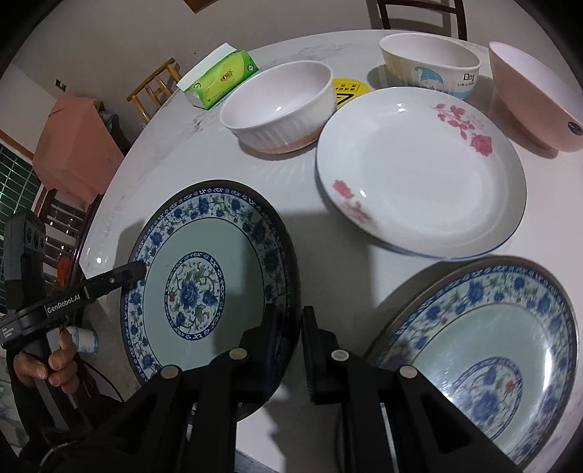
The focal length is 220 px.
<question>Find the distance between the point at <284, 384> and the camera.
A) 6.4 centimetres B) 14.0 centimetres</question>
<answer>B) 14.0 centimetres</answer>
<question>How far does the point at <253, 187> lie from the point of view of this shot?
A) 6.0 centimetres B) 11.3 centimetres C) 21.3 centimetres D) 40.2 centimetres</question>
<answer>C) 21.3 centimetres</answer>
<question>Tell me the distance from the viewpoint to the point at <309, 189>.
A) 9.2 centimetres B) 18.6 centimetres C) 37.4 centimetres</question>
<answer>B) 18.6 centimetres</answer>
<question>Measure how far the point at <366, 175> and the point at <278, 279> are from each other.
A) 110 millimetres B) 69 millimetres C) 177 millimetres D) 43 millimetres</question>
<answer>A) 110 millimetres</answer>
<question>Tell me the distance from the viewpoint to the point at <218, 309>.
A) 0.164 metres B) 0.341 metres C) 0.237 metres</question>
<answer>A) 0.164 metres</answer>
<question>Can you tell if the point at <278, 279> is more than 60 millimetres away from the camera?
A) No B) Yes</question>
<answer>B) Yes</answer>
